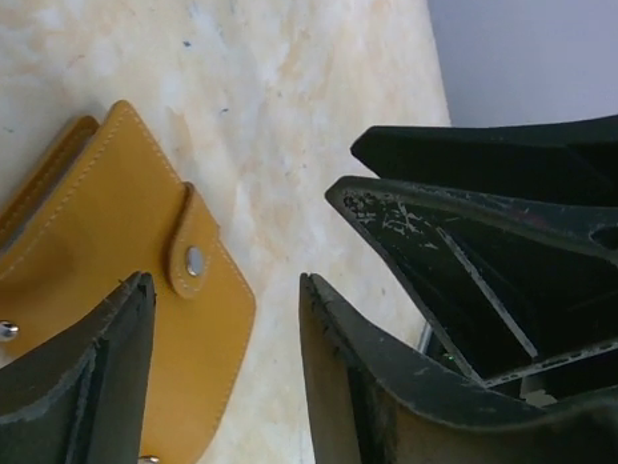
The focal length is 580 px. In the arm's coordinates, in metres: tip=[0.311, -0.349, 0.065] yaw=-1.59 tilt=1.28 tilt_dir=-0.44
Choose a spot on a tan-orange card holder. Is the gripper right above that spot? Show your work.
Tan-orange card holder: at (104, 219)
Where the gripper would land: (88, 293)
Error right in the image ~ -0.013 m (measured in the arm's xy plane; from this camera angle, the point appears right of the landing spot)
Error up in the image ~ 0.019 m
Image right, in the arm's axes = (cos(yaw), sin(yaw)) = (cos(-1.59), sin(-1.59)) = (-0.019, -1.000)
Image up, in the arm's axes = (-sin(yaw), cos(yaw)) = (1.000, -0.019)
Move = error right * image right + error up * image up = -0.013 * (-0.019, -1.000) + 0.019 * (1.000, -0.019) = (0.019, 0.013) m
New position = tip + move = (0.311, -0.349) + (0.019, 0.013) = (0.330, -0.336) m
Distance to move = sqrt(0.019**2 + 0.013**2) = 0.023 m
Lined up (within 0.02 m)? 0.023 >= 0.02, so no
